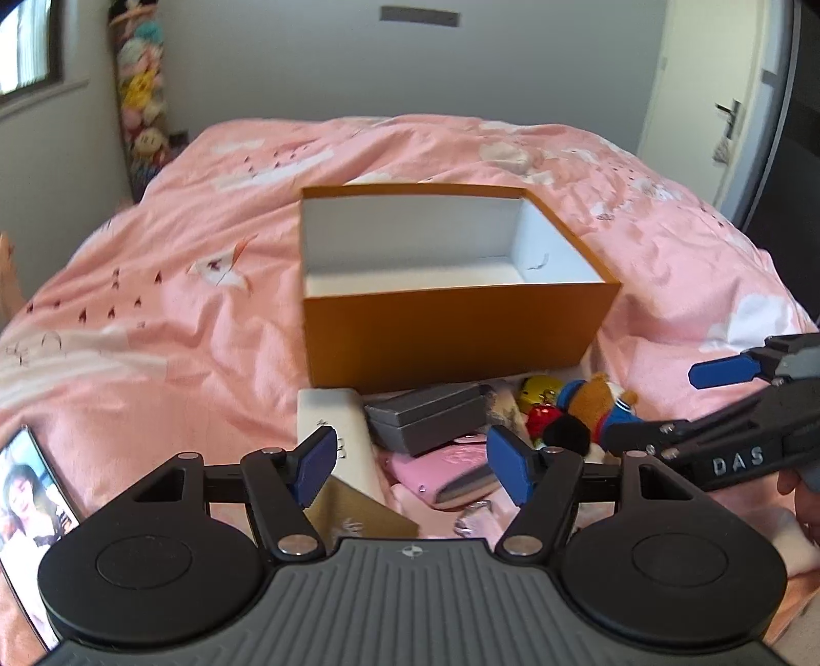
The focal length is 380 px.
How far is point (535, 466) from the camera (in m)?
0.098
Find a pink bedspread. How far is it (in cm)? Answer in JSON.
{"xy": [163, 343], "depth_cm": 32.9}
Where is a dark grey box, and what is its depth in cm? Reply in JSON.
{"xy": [416, 421], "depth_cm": 26.1}
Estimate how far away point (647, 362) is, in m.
0.340
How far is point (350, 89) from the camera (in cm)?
169.4
